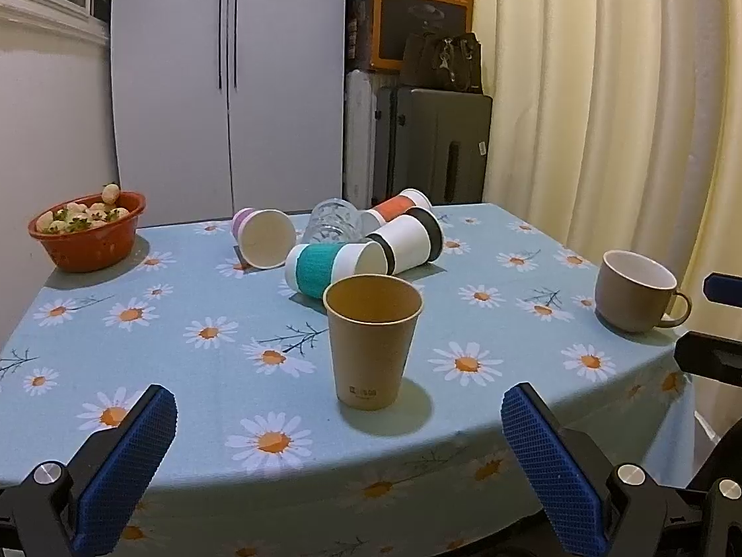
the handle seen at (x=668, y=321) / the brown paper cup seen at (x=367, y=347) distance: 39.5 cm
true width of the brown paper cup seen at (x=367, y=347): 5.8 cm
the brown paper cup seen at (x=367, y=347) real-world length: 10.2 cm
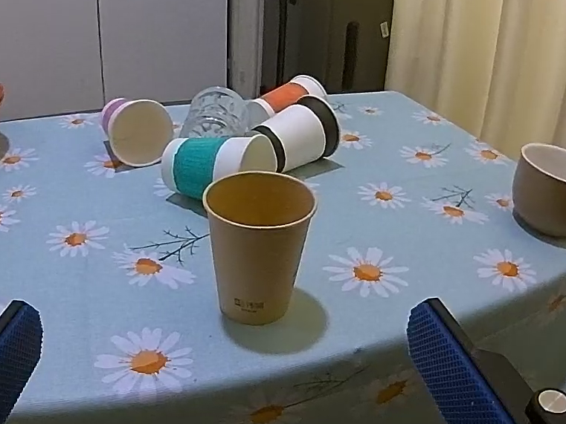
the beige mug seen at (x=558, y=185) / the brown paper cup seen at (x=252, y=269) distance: 30.8 cm
